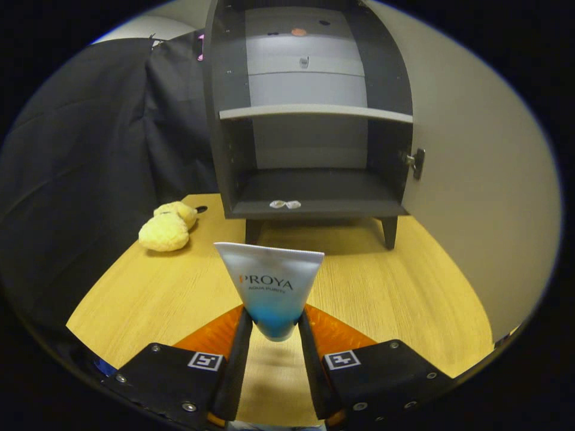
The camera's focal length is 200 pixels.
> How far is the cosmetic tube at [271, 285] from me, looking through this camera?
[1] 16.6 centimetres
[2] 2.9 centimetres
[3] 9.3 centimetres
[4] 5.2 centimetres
3
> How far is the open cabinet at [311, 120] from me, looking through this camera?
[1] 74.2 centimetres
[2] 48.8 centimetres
2
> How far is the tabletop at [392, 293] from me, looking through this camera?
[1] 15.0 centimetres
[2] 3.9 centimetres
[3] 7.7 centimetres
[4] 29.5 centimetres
4
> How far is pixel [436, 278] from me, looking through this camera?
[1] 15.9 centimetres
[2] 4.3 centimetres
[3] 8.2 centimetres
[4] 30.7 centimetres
4
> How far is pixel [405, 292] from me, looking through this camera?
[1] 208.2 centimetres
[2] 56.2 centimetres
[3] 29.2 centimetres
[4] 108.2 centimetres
3
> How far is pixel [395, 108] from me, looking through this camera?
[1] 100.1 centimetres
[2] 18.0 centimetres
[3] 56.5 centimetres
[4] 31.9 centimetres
4
